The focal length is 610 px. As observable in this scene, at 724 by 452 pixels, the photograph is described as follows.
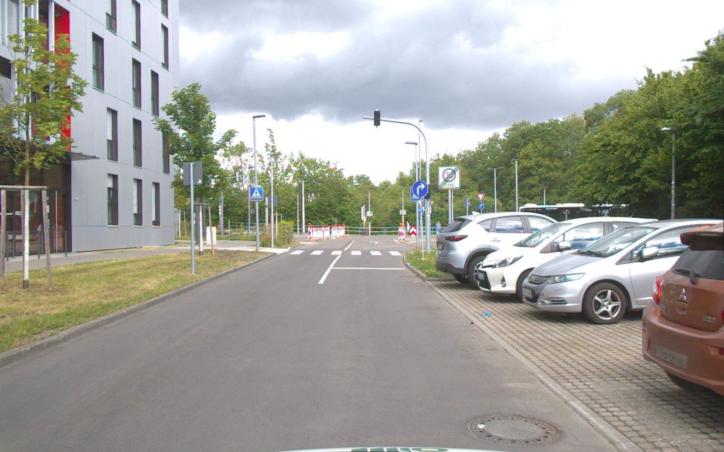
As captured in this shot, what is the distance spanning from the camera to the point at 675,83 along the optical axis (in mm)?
22263

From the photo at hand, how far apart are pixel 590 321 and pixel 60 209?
21.2 metres

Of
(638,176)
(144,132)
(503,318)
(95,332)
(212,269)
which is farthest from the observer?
(144,132)

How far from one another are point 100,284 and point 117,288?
0.56m

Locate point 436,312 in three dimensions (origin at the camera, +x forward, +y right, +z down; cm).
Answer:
(1067, 120, 150)

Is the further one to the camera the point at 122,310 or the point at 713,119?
the point at 713,119

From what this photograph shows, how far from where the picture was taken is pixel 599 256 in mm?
9017

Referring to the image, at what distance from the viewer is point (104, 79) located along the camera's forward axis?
26.9m

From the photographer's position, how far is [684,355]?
467cm

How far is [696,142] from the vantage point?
16975 millimetres

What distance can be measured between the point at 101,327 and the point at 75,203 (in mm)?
17456

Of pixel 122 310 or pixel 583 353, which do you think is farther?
pixel 122 310

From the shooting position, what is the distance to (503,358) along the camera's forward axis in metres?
6.89

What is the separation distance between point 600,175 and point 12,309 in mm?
20426

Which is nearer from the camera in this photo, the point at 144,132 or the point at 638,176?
the point at 638,176

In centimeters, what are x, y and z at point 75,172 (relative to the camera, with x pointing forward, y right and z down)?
(2418, -1161, -190)

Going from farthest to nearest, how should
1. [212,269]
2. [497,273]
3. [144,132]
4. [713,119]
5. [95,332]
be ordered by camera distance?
[144,132] → [212,269] → [713,119] → [497,273] → [95,332]

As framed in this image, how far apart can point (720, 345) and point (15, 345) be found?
7.08m

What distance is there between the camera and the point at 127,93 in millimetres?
28997

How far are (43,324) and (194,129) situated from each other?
15799 mm

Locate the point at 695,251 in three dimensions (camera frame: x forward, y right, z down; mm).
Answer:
(5056, 2716, 232)

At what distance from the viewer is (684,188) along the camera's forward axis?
19.9 metres

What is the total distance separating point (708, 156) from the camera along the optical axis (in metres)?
17.7
